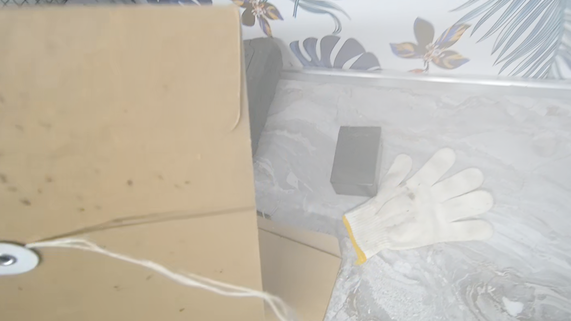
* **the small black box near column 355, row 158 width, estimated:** 7.5 cm
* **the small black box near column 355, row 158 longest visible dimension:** 10.9 cm
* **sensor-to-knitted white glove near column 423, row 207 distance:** 41.3 cm
